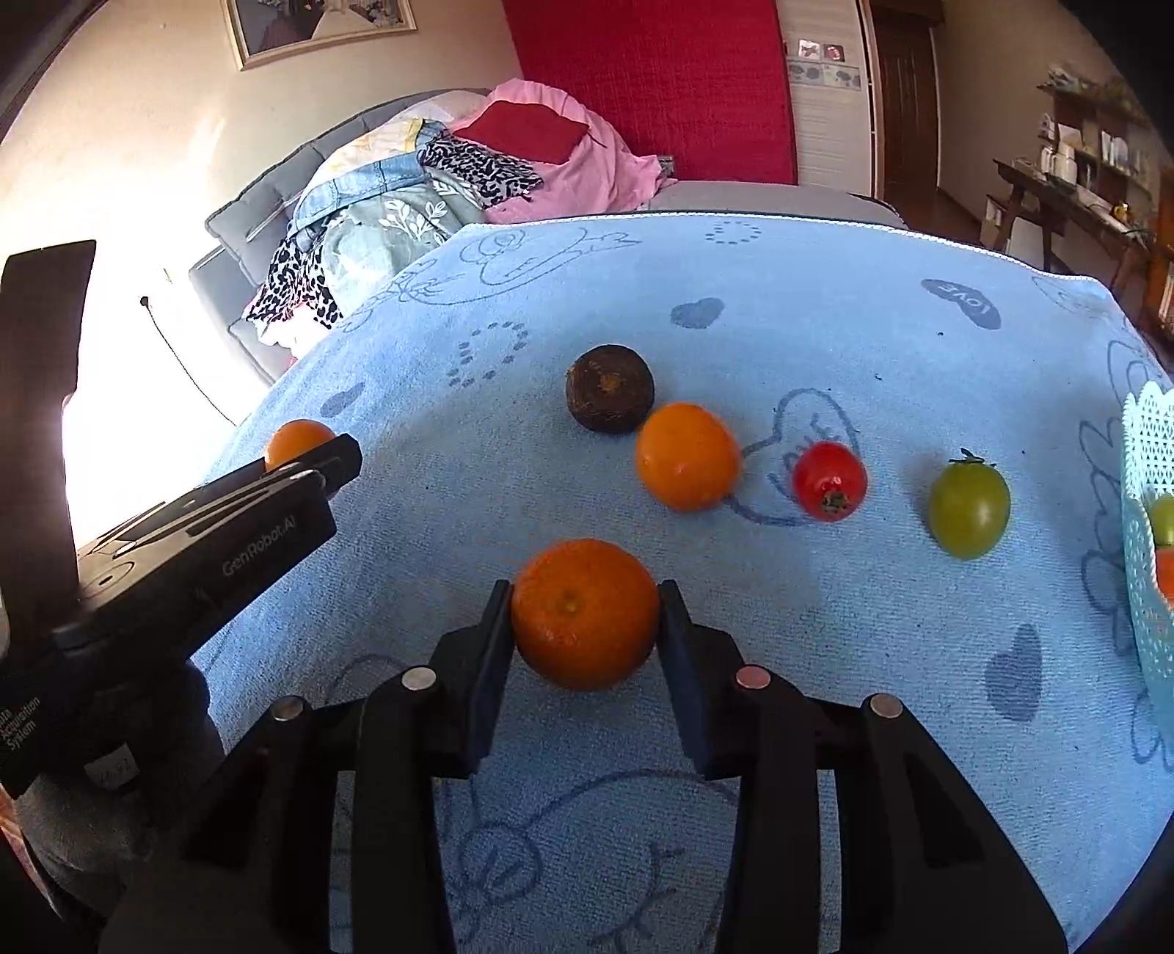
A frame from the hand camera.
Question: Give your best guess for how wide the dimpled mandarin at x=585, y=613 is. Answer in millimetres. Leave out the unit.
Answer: 35

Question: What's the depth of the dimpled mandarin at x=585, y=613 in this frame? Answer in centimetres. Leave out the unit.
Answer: 9.8

